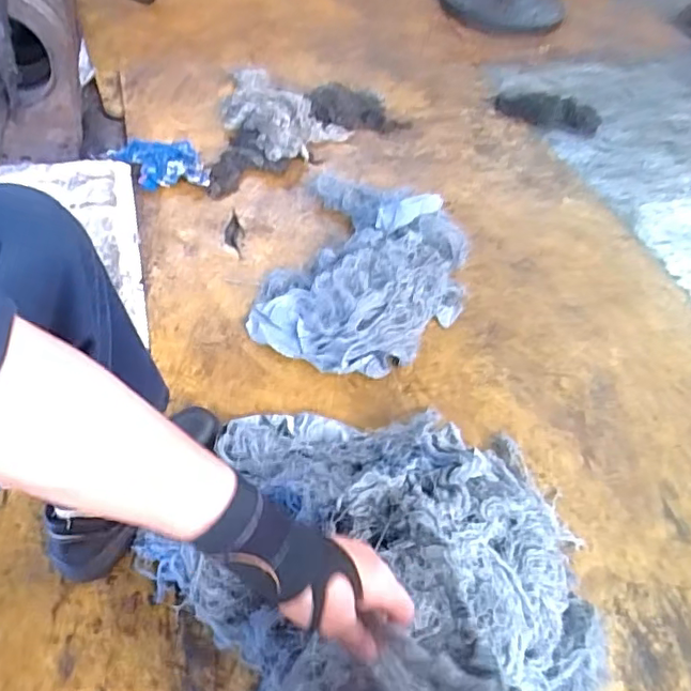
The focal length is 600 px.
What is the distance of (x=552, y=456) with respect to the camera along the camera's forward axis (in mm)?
920

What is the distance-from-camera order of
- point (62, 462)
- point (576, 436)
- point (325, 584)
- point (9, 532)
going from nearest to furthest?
point (62, 462) < point (325, 584) < point (9, 532) < point (576, 436)

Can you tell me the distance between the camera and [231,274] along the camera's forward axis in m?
1.095

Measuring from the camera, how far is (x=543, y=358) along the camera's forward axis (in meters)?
1.035

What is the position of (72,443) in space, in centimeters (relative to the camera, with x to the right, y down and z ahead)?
(-14.4, 5.2, 31.5)

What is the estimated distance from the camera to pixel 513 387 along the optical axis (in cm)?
99.2

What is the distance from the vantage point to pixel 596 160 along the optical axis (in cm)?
139.8

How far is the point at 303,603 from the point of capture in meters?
0.380

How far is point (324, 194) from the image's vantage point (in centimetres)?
123.8

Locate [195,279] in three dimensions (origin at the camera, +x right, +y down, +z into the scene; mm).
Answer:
(-273, -120, 1088)

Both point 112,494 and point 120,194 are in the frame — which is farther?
point 120,194

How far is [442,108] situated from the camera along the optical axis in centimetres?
153.1

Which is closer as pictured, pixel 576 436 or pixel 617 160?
pixel 576 436

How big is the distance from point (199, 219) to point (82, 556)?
686 mm

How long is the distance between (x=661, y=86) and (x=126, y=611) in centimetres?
182.1

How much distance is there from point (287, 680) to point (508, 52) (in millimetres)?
1751

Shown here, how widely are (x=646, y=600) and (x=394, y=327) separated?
52.2 cm

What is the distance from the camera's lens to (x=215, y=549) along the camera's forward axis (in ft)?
1.180

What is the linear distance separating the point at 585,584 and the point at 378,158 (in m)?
0.953

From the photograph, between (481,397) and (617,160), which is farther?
(617,160)

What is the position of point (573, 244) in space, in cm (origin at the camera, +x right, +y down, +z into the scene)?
(46.0, -20.4, 120.6)

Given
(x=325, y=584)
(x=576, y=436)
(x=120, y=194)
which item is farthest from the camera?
(x=120, y=194)

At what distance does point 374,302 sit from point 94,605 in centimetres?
58.5
